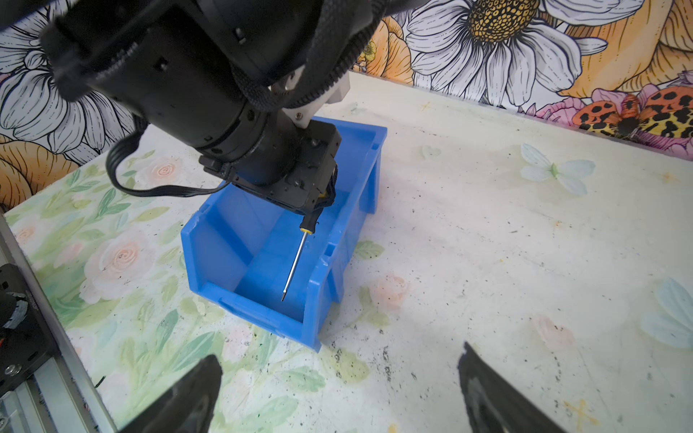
Input: I'd like the distance from the camera to the bin seen at <214, 254>.
(A) 27 centimetres
(B) 9 centimetres
(C) 13 centimetres
(D) 19 centimetres
Output: (A)
Input: Looking at this photo, is the bench seen at <487, 224> or the surface at <183, 128> farther from where the picture was taken?
(A) the surface at <183, 128>
(B) the bench seen at <487, 224>
Output: (B)
Input: the camera and the surface at <449, 168> less than 30 centimetres apart?
(A) No
(B) Yes
Output: (A)
Input: How far apart, point to point, are the bin seen at <214, 254> and the surface at <515, 90>?
(A) 59 centimetres
(B) 101 centimetres
Output: (A)
